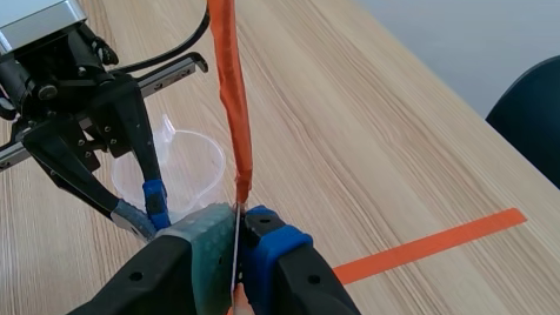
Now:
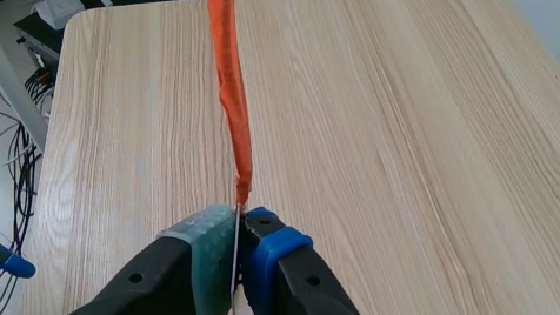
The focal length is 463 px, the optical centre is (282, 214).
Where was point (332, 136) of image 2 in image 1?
hidden
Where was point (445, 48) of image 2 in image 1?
[278, 4]
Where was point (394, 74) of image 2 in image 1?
[242, 23]
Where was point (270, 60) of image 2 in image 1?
[144, 24]
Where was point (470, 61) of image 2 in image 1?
[297, 10]
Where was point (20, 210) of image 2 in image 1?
out of view
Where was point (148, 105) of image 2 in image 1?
hidden
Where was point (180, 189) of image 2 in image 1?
hidden
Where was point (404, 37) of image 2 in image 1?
[247, 0]
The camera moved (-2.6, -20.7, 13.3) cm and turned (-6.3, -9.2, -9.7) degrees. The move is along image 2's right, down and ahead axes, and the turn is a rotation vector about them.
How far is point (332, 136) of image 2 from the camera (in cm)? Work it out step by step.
Match in image 1: hidden, so can't triangulate
Estimated depth ≈ 49.2 cm
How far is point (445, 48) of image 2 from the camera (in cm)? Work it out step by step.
Match in image 1: (278, 4)
Lens distortion: small
Without the rotation = (278, 4) rotated by (6.3, 9.2, 9.7) degrees = (398, -56)
Parallax in y = -56 - 48 = -104 px
Pixels from centre = -56 - 214 = -270 px
Depth = (focal length × move down - pixels from centre × move ahead) / parallax = (463 × (-20.7) - (-270) × 13.3) / (-104) = (-9584.1 - (-3591)) / (-104) = -5993.1 / (-104) = 57.6 cm
